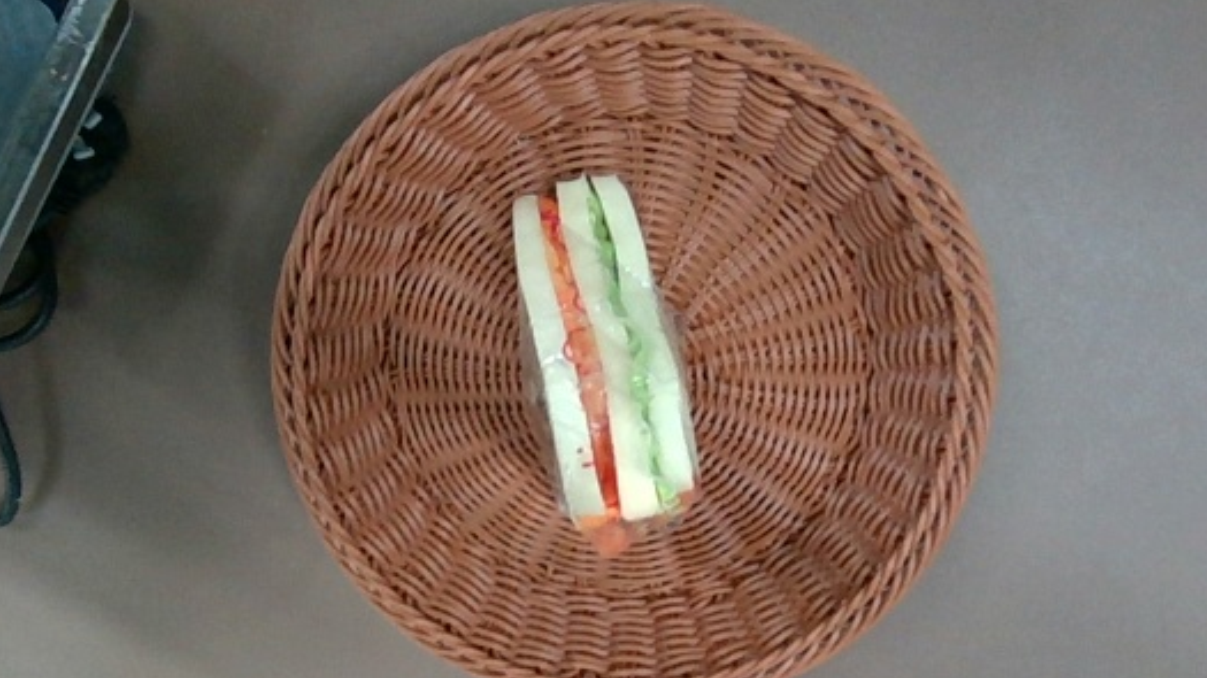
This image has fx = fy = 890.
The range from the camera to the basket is 386mm.
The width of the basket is 289mm.
